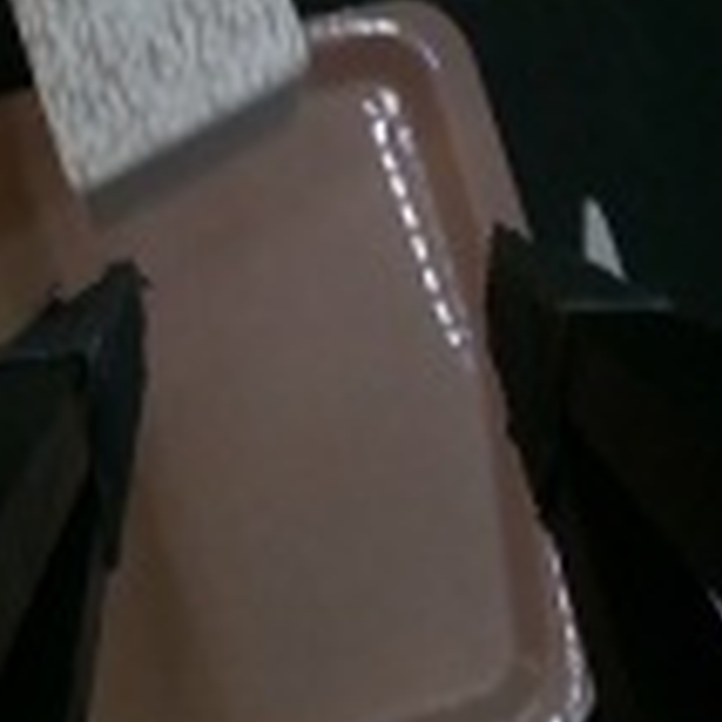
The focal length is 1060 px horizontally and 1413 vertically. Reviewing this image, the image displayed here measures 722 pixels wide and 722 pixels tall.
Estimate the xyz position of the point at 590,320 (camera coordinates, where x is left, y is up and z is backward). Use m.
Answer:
(-0.024, 0.004, -0.117)

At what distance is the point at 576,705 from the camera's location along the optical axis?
26.3cm

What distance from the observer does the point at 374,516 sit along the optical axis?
0.272 metres

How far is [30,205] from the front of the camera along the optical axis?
0.914 ft

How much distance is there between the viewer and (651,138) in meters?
0.293

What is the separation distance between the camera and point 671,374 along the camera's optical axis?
0.343ft

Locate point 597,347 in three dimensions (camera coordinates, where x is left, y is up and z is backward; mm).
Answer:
(-24, 1, -112)

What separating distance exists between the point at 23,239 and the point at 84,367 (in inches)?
7.02

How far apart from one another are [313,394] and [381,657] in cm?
5.1

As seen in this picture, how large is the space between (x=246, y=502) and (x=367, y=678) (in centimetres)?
4.3

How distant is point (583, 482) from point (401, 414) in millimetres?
153

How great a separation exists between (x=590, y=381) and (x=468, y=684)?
164 mm

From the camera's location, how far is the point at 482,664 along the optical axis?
268mm

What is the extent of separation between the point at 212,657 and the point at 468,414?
79 mm

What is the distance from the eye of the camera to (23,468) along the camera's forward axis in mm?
91

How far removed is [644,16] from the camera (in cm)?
30.1

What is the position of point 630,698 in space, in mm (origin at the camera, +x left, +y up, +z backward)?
(-27, -25, -115)

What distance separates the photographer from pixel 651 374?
105 mm
